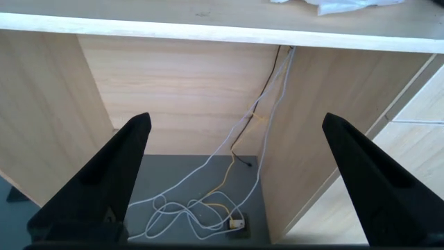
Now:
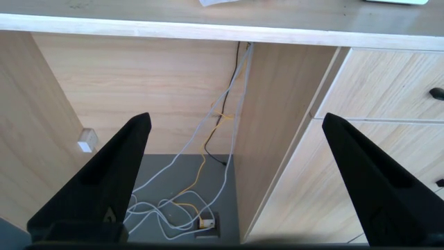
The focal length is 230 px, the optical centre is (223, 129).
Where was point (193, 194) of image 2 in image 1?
[221, 194]
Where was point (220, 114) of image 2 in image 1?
[251, 116]
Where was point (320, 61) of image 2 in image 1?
[404, 66]
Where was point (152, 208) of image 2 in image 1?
[182, 208]
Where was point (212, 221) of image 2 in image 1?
[242, 221]
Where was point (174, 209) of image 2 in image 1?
[203, 209]
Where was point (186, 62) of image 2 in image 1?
[224, 64]
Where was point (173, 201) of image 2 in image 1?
[202, 201]
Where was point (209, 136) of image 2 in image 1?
[236, 137]
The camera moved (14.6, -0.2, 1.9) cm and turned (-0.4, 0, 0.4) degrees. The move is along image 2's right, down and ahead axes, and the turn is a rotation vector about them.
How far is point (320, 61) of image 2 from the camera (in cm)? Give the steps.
Match in image 1: (404, 66)
Lens distortion: small
Corrected for the turn = (404, 66) rotated by (0.4, 0, -0.4) degrees = (404, 63)
Disparity in x = 404 − 320 = 84 px
Pixels from centre = 404 − 223 = 181 px
Depth = (focal length × move right − pixels from centre × move ahead) ÷ disparity = (230 × 14.6 − 181 × 1.9) ÷ 84 = (3358 − 343.9) ÷ 84 = 3014.1 ÷ 84 = 35.9 cm
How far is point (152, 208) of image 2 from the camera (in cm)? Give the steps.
Match in image 1: (182, 208)
Lens distortion: small
Corrected for the turn = (182, 208) rotated by (0.4, 0, -0.4) degrees = (183, 206)
Disparity in x = 183 − 152 = 31 px
Pixels from centre = 183 − 223 = -40 px
Depth = (focal length × move right − pixels from centre × move ahead) ÷ disparity = (230 × 14.6 − (-40) × 1.9) ÷ 31 = (3358 − (-76)) ÷ 31 = 3434 ÷ 31 = 110.8 cm
